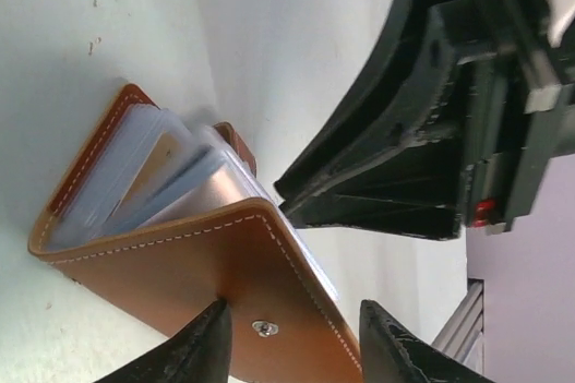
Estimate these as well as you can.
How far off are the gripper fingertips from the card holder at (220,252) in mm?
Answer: The fingertips are 35 millimeters from the card holder.
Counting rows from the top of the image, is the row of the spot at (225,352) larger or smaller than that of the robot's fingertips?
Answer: The row number is larger for the spot at (225,352).
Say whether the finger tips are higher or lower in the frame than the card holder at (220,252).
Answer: In the frame, the finger tips appear lower than the card holder at (220,252).
